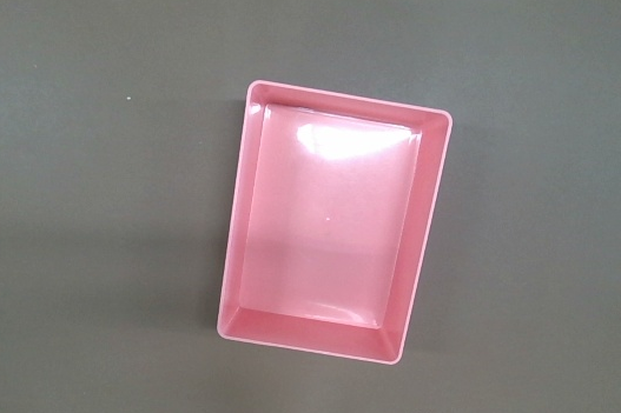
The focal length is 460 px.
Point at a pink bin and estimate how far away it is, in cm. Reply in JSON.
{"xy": [232, 271], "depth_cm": 60.5}
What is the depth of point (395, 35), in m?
0.599
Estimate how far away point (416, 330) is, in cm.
68.2
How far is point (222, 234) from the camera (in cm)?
66.0
